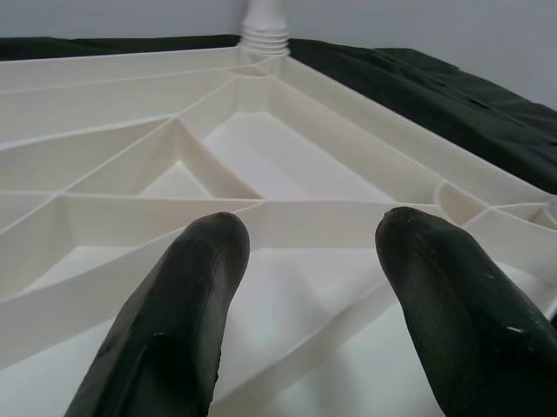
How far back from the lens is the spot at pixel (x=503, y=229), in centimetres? 19.8 centimetres
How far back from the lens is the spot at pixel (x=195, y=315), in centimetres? 6.0 centimetres
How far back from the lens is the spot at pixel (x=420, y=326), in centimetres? 7.6 centimetres
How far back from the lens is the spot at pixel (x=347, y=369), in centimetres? 14.3 centimetres
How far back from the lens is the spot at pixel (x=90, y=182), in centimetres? 17.3 centimetres
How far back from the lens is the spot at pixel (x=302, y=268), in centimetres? 17.7 centimetres
